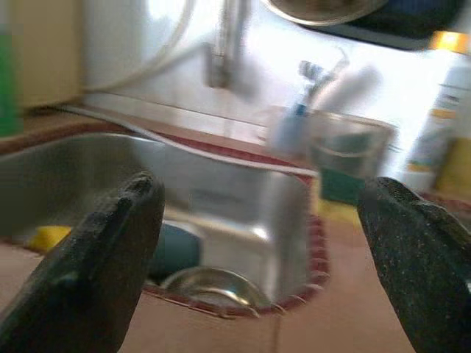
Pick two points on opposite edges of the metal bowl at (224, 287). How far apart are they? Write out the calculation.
Real span ≈ 13.1 cm
Edge pixels: (170, 276), (266, 297)
Span in pixels = √((266 − 170)² + (297 − 276)²) = 98 px
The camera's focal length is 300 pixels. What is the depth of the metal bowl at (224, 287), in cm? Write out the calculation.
Depth = focal length × real span ÷ span in pixels = 300 × 13.1 ÷ 98 = 40.1 cm
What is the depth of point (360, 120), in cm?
47.5
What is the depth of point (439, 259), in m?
0.063
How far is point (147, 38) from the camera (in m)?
0.543
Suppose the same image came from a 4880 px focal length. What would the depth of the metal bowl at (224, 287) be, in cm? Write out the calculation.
Depth = focal length × real span ÷ span in pixels = 4880 × 13.1 ÷ 98 = 652.3 cm
